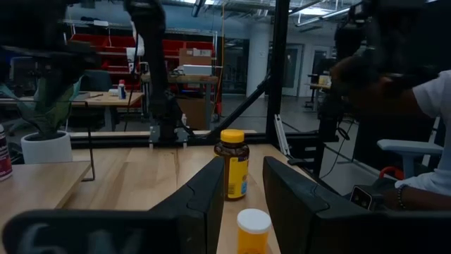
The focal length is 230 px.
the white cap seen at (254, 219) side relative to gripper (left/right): right
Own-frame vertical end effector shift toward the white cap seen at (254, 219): down
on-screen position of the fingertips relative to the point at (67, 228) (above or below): above
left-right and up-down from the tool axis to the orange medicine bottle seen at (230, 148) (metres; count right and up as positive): -0.005, -0.130
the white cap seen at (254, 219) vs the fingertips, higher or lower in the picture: lower
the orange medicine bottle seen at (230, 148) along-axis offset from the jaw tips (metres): 0.306
